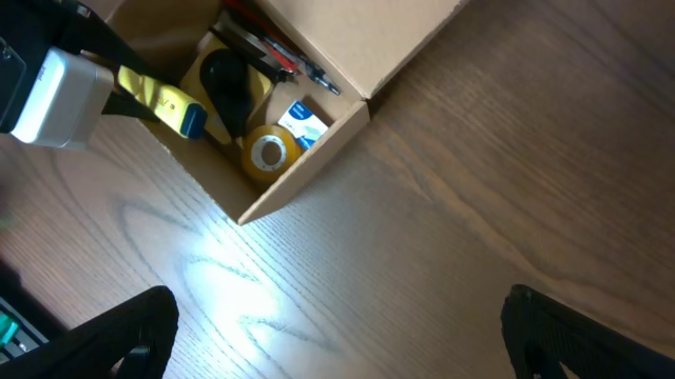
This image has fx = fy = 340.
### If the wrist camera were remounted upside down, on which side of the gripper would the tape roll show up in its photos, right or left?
Right

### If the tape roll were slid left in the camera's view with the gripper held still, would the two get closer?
No

